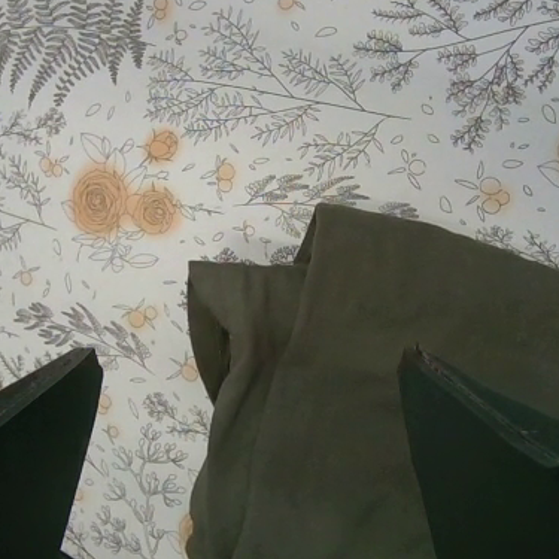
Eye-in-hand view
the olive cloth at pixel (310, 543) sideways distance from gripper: Right 2.9 cm.
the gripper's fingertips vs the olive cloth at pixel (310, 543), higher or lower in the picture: Higher.
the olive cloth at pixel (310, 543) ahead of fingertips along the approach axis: 0.6 cm.
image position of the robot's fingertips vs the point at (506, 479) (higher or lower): Higher.
